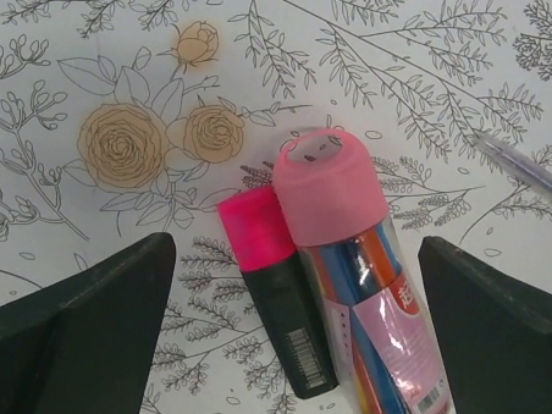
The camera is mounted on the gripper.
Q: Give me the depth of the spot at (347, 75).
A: about 8.4 in
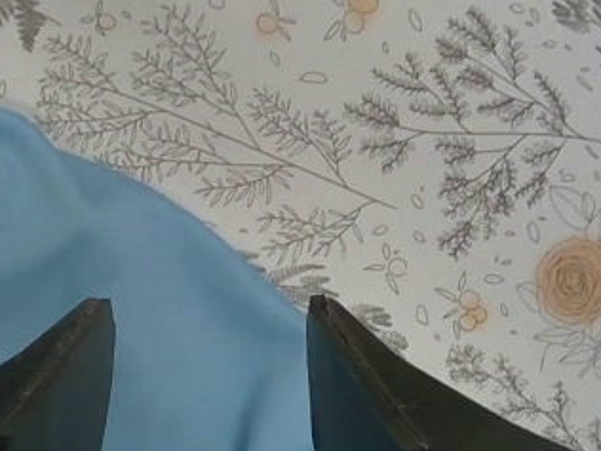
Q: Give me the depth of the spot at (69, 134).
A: about 11.3 in
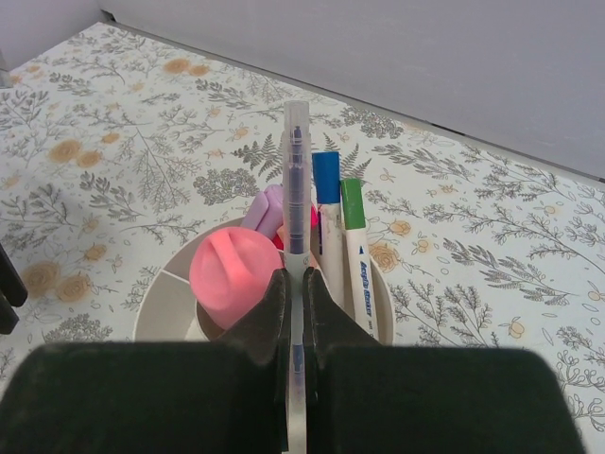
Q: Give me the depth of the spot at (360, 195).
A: about 8.7 in
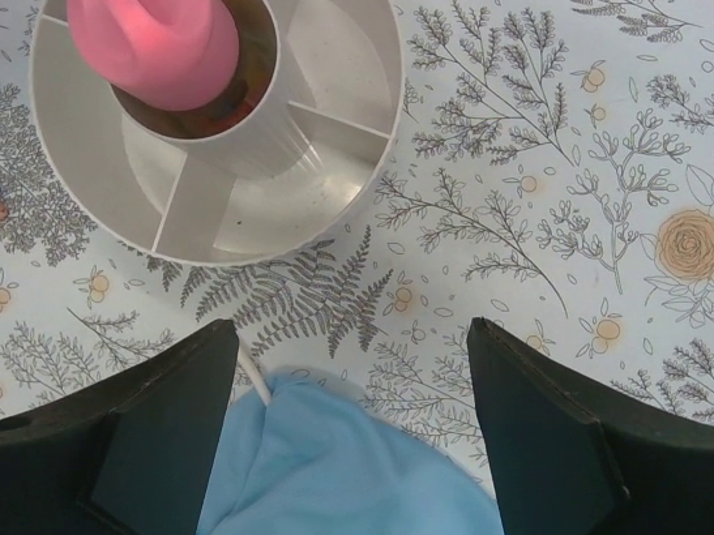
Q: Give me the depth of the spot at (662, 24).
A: about 11.0 in
